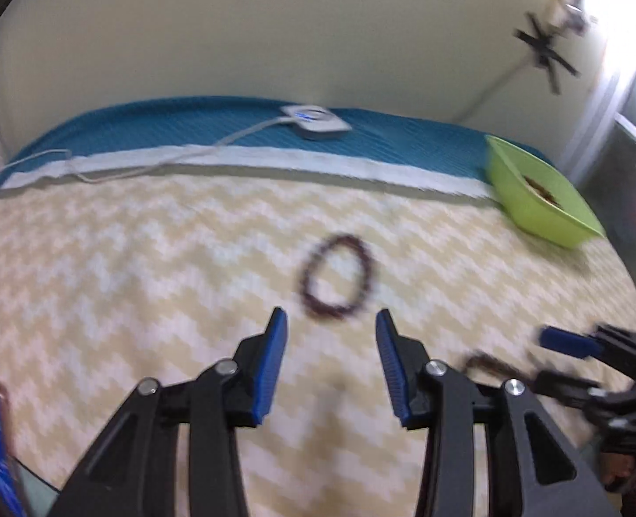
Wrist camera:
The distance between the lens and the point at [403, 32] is 26.8 cm.
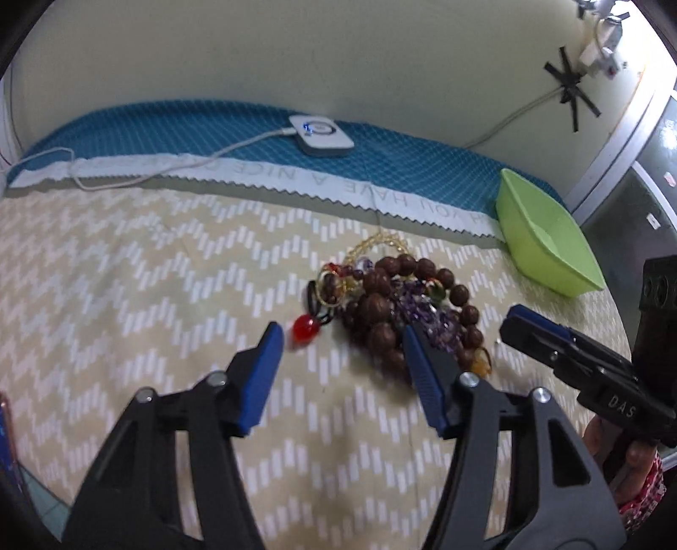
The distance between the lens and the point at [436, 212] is 25.9 cm.
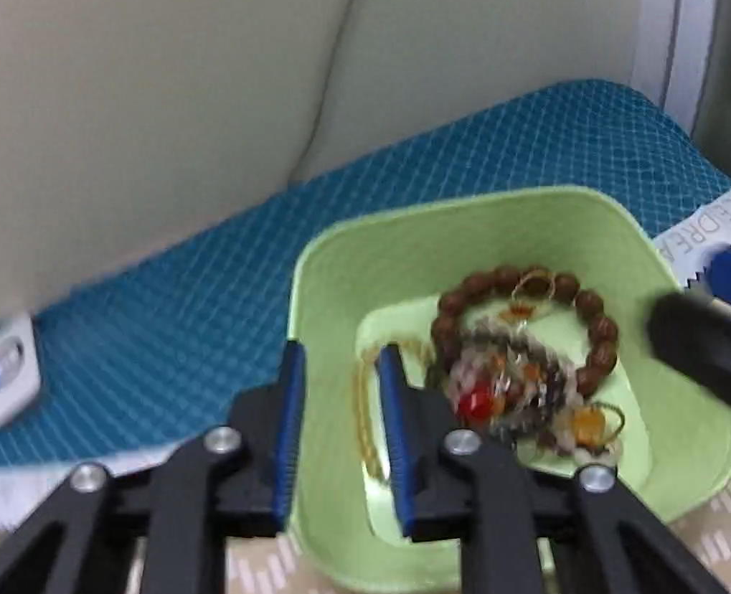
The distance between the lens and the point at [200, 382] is 23.4 cm.
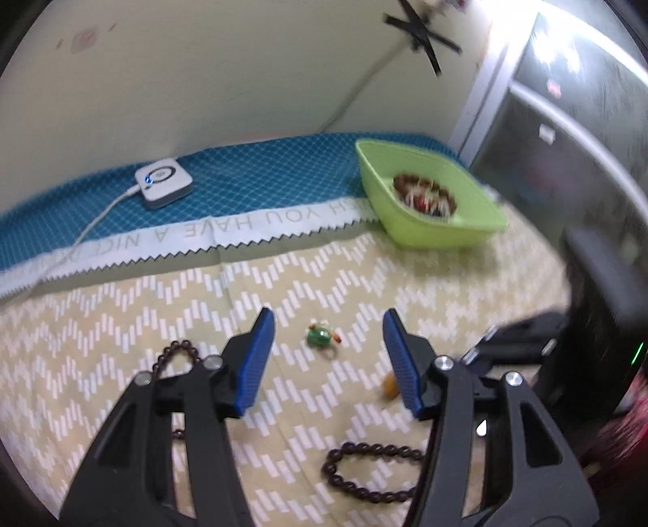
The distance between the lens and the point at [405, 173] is 33.7 cm.
